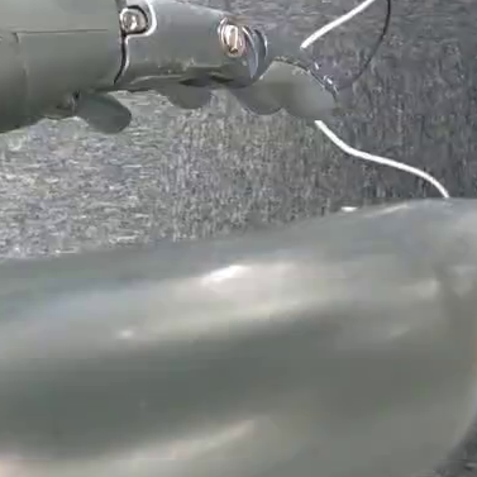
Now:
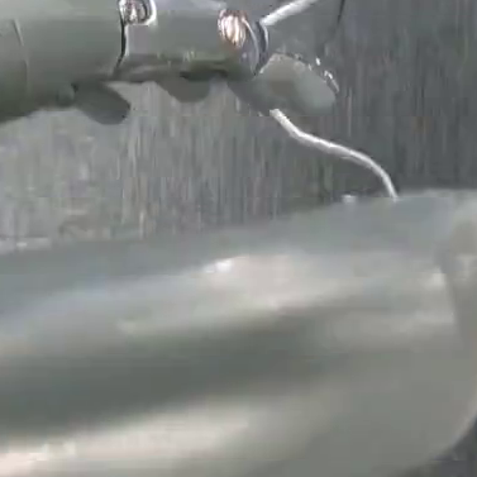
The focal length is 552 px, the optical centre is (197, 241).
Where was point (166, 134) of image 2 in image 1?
[214, 155]
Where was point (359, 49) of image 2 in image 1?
[407, 62]
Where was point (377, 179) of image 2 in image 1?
[434, 191]
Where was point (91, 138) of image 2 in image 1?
[140, 162]
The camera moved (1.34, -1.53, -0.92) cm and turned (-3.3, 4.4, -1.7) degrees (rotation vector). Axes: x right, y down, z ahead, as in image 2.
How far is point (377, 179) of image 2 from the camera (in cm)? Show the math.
Same point in image 1: (434, 191)
Lens distortion: small
Without the rotation = (434, 191) rotated by (3.3, -4.4, 1.7) degrees = (388, 167)
Parallax in y = 167 - 179 = -12 px
Pixels from centre = 167 - 241 = -74 px
Depth = (focal length * move down - pixels from centre * move ahead) / parallax = (552 * (-1.53) - (-74) * (-0.92)) / (-12) = (-844.56 - 68.08) / (-12) = -912.64 / (-12) = 76.1 cm
